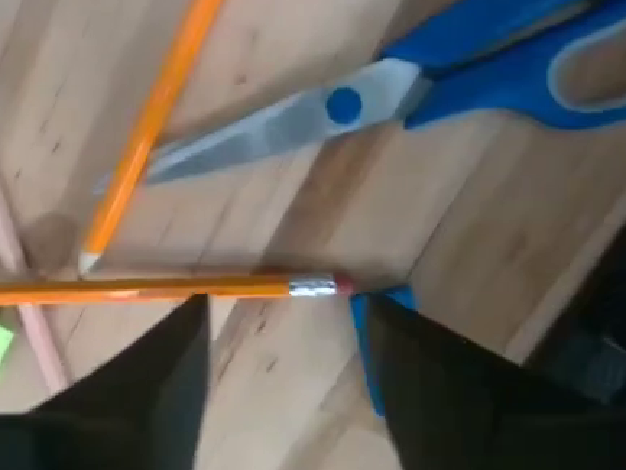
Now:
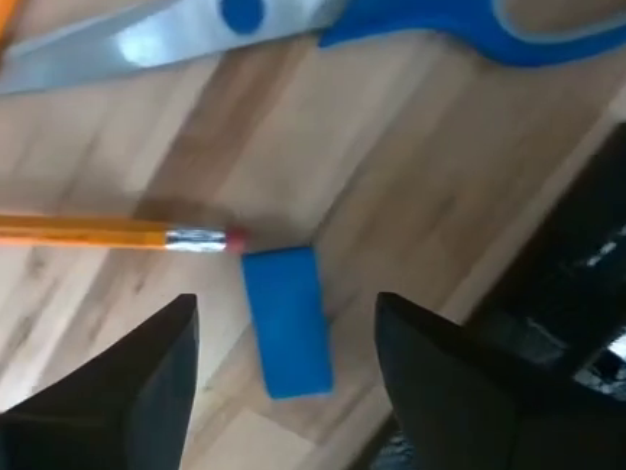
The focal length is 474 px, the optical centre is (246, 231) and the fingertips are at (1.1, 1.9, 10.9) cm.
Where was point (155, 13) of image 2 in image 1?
[273, 115]
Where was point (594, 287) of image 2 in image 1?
out of view
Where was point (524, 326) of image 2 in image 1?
[599, 342]
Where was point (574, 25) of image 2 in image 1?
[618, 95]
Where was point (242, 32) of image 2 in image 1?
[342, 122]
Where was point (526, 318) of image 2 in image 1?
[602, 336]
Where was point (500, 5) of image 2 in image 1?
[555, 84]
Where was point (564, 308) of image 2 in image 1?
out of view
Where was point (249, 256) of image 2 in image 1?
[357, 297]
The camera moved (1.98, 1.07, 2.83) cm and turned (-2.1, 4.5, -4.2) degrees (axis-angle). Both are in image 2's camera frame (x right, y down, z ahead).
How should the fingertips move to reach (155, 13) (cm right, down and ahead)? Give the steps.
In image 1: (273, 115)
Lens distortion: small
Corrected for the turn = (273, 115) rotated by (2.1, -4.5, 4.2) degrees = (245, 98)
Disparity in x = 245 − 155 = 90 px
Pixels from centre = 245 − 246 = -1 px
Depth = (focal length × move right − pixels from centre × move ahead) / disparity = (474 × 1.98 − (-1) × 2.83) / 90 = (938.52 − (-2.83)) / 90 = 941.35 / 90 = 10.5 cm
Right of the camera = (x − centre x) × depth / focal length = (155 − 246) × 10.5 / 474 = -2.0 cm
Down from the camera = (y − centre y) × depth / focal length = (13 − 231) × 10.5 / 474 = -4.8 cm
From the fingertips = (right, down, depth) − fingertips = (-2.0, -4.8, 10.5) − (1.1, 1.9, 10.9) = (-3.1, -6.7, -0.4) cm
Between the fingers? no
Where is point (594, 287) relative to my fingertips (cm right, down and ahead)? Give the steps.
In image 1: out of view, so can't triangulate
Depth ≈ 11.4 cm
Right of the camera = (x − centre x) × depth / focal length = (594 − 246) × 11.4 / 474 = 8.4 cm
Down from the camera = (y − centre y) × depth / focal length = (287 − 231) × 11.4 / 474 = 1.3 cm
From the fingertips = (right, down, depth) − fingertips = (8.4, 1.3, 11.4) − (1.1, 1.9, 10.9) = (7.3, -0.6, 0.5) cm
Between the fingers? no
